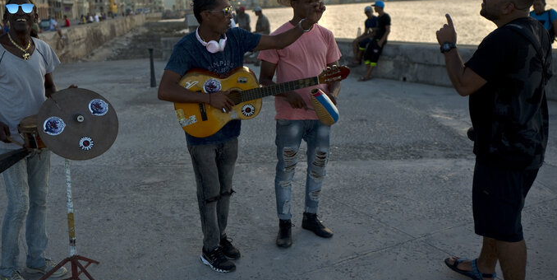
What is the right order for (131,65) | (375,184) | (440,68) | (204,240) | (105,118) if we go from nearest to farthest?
(105,118) → (204,240) → (375,184) → (440,68) → (131,65)

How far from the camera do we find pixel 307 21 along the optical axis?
3797 millimetres

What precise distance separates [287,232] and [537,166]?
6.25 feet

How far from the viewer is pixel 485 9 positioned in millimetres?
3118

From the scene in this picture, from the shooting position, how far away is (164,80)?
3551 millimetres

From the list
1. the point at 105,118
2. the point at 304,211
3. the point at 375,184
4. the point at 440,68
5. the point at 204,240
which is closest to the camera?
the point at 105,118

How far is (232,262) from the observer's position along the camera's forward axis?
3877 mm

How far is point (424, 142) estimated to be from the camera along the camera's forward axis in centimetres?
723

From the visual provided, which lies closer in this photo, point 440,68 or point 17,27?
point 17,27

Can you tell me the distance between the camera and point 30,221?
12.2ft

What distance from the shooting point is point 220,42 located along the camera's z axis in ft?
11.9

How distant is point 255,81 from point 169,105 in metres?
6.35

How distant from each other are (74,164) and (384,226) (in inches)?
149

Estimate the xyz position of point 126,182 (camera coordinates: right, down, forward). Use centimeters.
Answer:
(-164, 46, 575)

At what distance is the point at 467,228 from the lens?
14.8 feet

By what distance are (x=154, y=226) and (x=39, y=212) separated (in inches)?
43.1

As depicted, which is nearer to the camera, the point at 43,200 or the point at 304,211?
the point at 43,200

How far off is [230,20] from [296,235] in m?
1.86

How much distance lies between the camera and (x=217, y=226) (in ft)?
12.8

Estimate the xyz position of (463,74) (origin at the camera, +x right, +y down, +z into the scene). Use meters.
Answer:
(1.04, -0.37, 3.05)

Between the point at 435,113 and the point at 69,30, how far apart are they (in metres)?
31.7

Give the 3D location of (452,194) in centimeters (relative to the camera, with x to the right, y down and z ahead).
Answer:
(168, 53, 527)

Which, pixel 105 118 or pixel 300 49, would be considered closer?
pixel 105 118
